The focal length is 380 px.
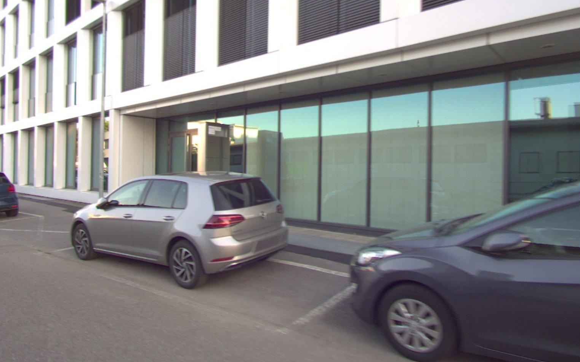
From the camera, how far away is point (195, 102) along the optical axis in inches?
420

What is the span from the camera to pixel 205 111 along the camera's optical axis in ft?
39.4

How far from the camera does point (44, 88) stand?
1822 cm

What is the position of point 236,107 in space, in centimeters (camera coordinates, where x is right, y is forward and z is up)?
(-158, 1108, 211)

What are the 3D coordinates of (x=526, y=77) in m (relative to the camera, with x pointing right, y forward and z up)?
(3.99, 6.46, 1.70)

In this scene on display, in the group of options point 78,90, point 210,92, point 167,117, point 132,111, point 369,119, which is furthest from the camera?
point 78,90

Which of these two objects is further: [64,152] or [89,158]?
[64,152]

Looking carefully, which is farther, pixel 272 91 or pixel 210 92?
pixel 210 92

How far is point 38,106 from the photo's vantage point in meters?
18.1

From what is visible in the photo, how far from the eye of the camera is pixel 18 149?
22016mm

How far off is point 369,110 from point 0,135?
82.6ft

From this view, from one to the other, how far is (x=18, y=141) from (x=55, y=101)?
25.9 feet

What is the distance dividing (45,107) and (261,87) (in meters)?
15.0

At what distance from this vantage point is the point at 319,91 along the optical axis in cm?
906

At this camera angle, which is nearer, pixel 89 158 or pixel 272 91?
pixel 272 91

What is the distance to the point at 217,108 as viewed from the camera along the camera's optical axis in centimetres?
1155

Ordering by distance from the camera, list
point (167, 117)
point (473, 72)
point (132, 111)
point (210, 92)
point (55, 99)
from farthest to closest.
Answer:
point (55, 99) → point (167, 117) → point (132, 111) → point (210, 92) → point (473, 72)

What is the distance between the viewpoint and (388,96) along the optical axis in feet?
30.0

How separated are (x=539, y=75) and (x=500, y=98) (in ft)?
2.12

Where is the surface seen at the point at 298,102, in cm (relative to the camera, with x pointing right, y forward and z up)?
(23, 1035, 209)

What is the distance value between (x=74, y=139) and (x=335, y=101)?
41.4ft

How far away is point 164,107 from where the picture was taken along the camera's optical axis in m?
11.6

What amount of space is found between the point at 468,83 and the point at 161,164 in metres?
10.7
